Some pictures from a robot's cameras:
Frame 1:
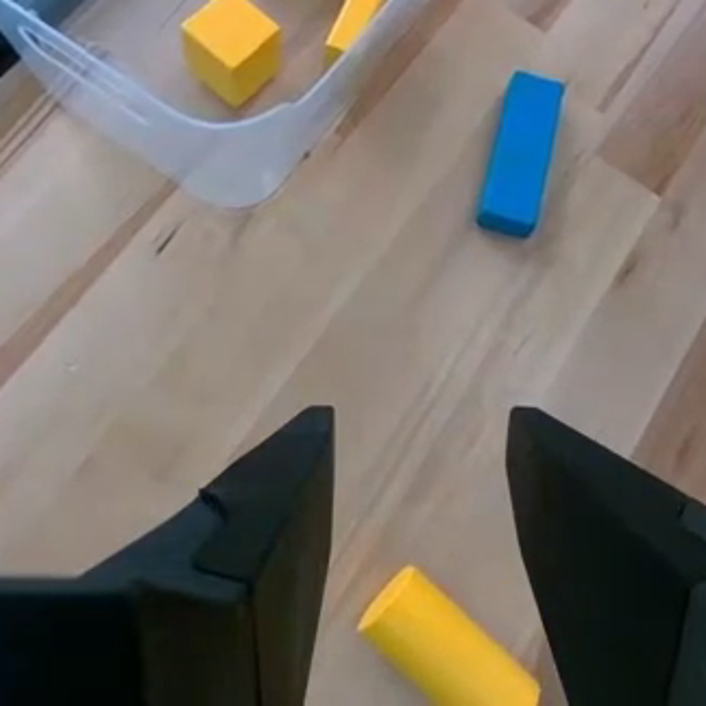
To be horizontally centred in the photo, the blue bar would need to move left.
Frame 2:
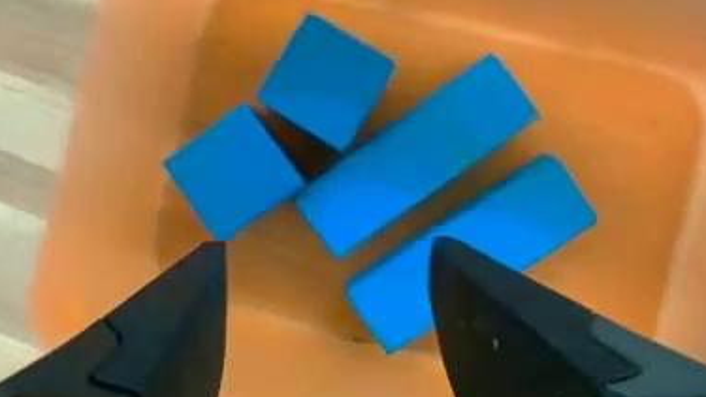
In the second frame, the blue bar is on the right.
